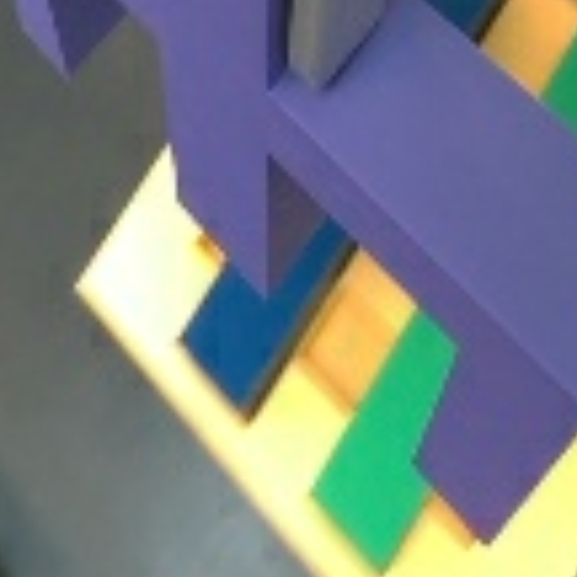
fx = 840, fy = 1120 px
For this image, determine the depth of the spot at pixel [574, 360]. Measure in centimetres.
13.1cm from the camera.
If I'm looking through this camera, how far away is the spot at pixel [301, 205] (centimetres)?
Its depth is about 19.0cm.
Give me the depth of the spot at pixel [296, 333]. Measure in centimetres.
That's 37.9cm.
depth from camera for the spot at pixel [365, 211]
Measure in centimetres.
The camera is 14.3cm from the spot at pixel [365, 211].
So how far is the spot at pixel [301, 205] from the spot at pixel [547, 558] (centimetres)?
About 22.6cm.
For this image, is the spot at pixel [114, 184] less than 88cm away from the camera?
Yes.
